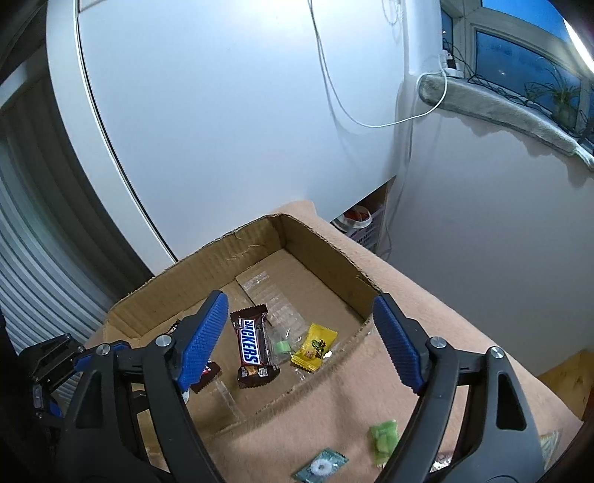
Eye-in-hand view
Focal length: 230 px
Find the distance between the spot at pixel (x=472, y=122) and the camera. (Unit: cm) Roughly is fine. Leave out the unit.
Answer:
37
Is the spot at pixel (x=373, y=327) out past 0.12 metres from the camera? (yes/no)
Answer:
Yes
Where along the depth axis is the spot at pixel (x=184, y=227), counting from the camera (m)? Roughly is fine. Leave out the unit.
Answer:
0.30
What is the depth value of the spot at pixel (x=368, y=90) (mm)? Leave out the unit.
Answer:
386
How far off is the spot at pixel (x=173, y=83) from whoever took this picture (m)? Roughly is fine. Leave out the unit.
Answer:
0.19
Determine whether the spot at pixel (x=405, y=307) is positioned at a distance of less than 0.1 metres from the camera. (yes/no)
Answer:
No
